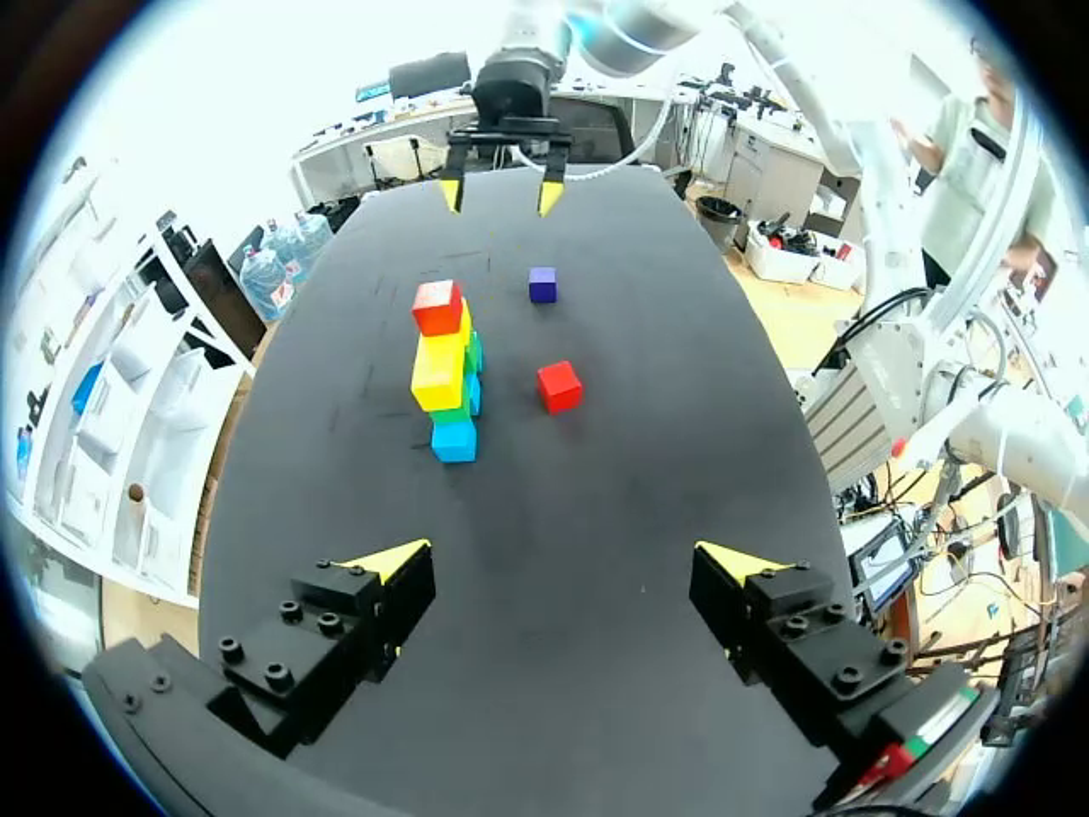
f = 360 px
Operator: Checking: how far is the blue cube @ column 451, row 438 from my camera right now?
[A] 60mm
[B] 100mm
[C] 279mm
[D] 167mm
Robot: C
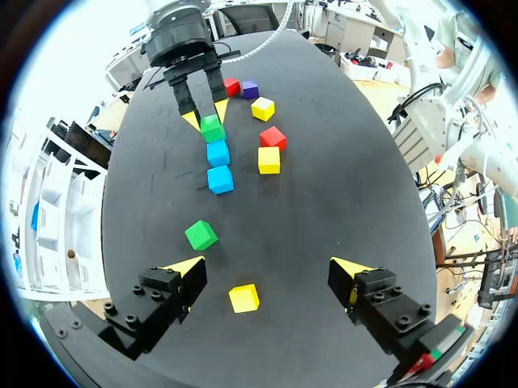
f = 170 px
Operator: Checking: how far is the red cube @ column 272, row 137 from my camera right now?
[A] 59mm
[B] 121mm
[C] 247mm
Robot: C
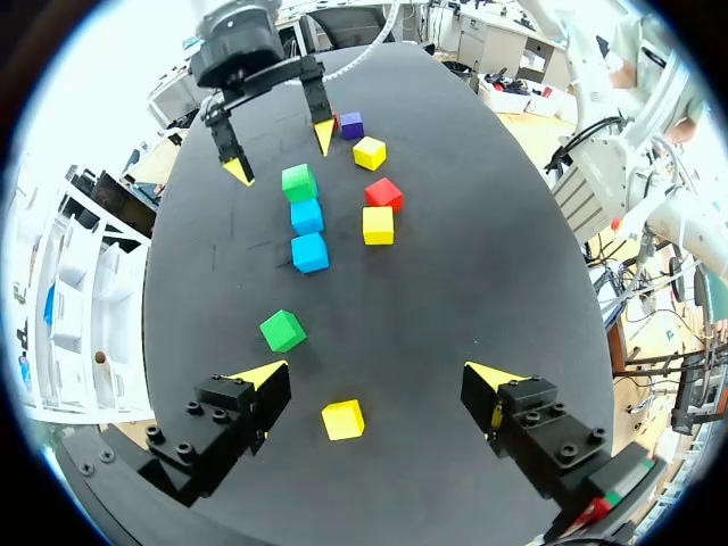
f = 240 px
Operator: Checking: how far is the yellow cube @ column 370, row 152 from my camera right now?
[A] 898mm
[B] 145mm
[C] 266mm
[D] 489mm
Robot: C
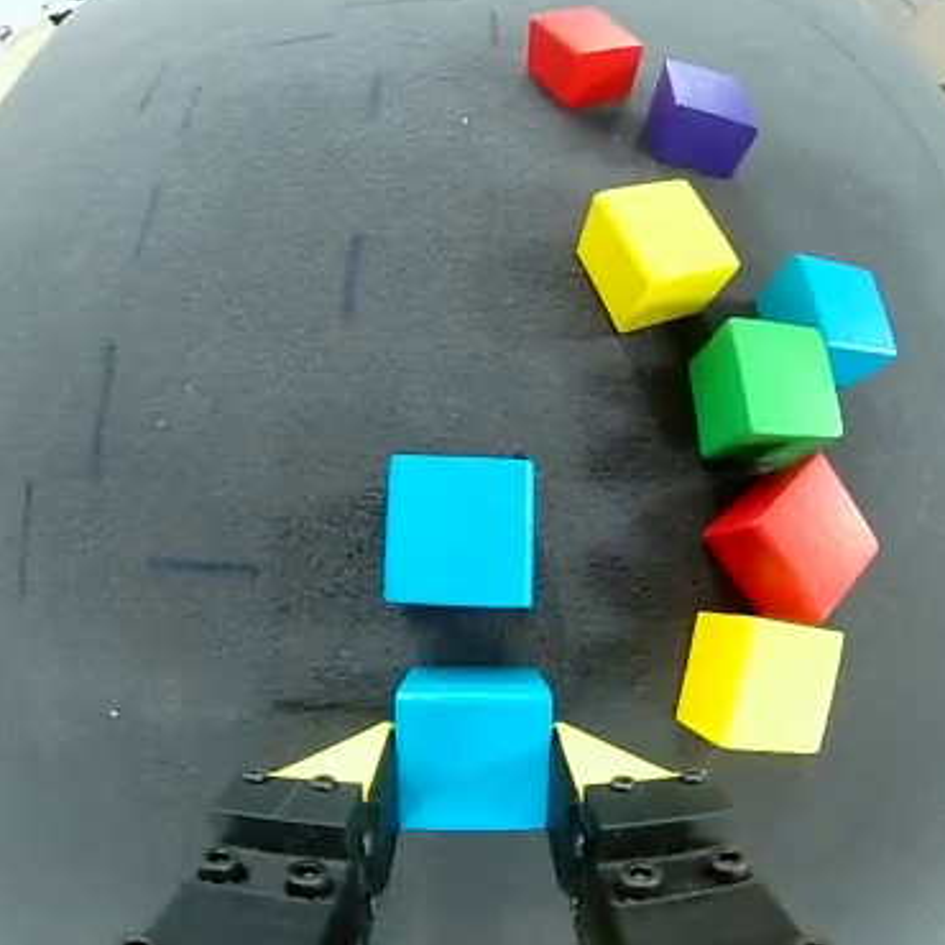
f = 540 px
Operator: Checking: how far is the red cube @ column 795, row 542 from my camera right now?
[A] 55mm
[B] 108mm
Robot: B
